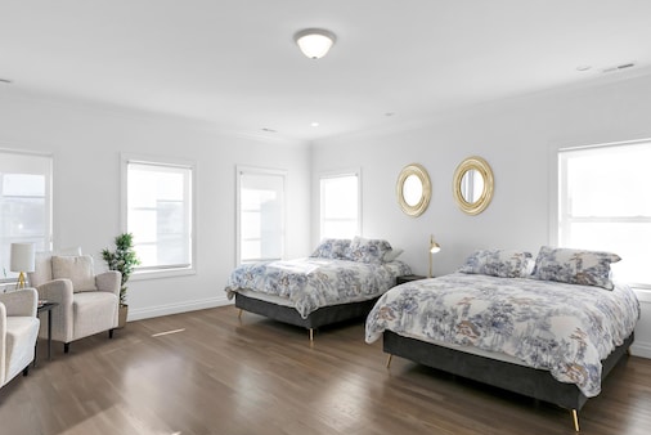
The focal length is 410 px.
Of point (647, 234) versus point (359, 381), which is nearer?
point (359, 381)

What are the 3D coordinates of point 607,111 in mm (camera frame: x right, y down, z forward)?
(2781, -1041, 4062)

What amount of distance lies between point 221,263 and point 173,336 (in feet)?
5.61

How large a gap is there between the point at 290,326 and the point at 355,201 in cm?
240

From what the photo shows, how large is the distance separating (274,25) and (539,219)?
11.2ft

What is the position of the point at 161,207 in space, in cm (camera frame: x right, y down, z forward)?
(-222, -13, 561)

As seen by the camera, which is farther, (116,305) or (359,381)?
(116,305)

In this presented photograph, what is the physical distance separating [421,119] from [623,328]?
11.2 ft

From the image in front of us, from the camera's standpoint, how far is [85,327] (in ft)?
13.3

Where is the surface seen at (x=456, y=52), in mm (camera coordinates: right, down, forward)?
(1081, -1365, 3441)

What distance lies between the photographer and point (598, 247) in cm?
418

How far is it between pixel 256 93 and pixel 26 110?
2.52 meters

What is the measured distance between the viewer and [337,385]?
3210mm

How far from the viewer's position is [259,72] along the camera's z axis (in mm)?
3932

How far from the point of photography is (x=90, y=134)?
197 inches

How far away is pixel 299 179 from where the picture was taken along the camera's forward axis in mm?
7090

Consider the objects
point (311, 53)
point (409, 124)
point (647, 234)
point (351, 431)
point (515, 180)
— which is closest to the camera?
point (351, 431)

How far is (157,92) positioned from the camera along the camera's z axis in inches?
177

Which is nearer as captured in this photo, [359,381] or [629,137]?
[359,381]

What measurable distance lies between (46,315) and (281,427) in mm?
2941

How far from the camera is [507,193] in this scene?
477 centimetres

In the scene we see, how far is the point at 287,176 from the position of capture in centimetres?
692

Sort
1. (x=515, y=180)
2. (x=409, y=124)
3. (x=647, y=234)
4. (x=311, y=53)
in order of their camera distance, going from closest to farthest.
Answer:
1. (x=311, y=53)
2. (x=647, y=234)
3. (x=515, y=180)
4. (x=409, y=124)
